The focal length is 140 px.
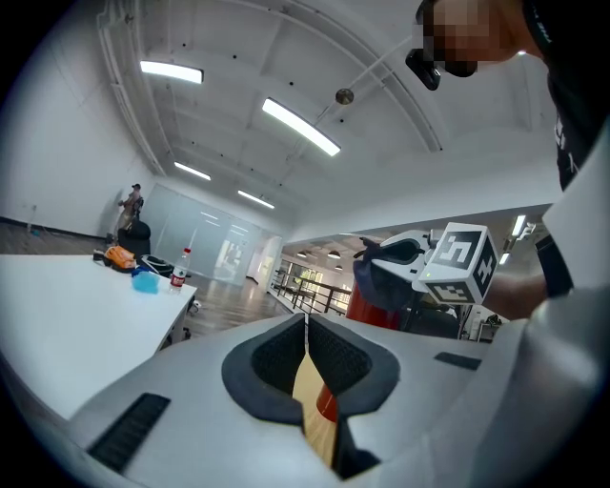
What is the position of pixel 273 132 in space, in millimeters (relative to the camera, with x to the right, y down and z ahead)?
(-750, -2545, 2764)

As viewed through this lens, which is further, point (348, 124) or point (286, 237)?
point (286, 237)

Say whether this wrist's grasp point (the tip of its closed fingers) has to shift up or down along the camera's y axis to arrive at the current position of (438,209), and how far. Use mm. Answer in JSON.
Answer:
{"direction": "up", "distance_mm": 555}

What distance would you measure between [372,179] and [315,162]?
144.9 cm

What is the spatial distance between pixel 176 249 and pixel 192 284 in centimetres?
193.9

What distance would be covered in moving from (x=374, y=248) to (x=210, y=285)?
4580mm

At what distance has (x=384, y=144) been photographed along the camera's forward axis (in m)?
2.258

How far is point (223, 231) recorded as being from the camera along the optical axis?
15.814 feet

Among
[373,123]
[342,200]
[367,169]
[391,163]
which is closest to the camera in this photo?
[373,123]

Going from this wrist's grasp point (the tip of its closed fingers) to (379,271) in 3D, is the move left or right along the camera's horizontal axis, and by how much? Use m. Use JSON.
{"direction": "right", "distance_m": 0.134}

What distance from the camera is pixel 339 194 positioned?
12.486 ft

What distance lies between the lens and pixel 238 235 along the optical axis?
5108 mm

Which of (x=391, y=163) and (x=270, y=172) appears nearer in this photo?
(x=391, y=163)

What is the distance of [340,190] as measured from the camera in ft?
12.584

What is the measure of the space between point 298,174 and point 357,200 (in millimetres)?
1970

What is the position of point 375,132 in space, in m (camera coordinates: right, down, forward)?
(1.263, -2.048, 2.107)

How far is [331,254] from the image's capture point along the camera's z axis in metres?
5.769

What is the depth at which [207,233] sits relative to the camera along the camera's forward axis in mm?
4515

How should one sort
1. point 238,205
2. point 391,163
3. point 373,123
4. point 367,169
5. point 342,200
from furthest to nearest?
point 238,205 → point 342,200 → point 367,169 → point 391,163 → point 373,123

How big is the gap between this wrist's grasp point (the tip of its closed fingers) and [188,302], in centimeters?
76.7

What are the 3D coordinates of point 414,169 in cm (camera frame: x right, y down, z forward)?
(194.2, -135.8, 206.5)

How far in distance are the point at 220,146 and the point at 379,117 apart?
415.7cm

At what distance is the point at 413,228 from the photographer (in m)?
2.019

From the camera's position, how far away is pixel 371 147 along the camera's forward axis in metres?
2.446

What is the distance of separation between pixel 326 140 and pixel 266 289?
502.2cm

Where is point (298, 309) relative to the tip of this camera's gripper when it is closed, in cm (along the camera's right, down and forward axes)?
(-20.7, 173.0, 365.0)

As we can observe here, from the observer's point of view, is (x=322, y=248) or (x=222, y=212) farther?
(x=322, y=248)
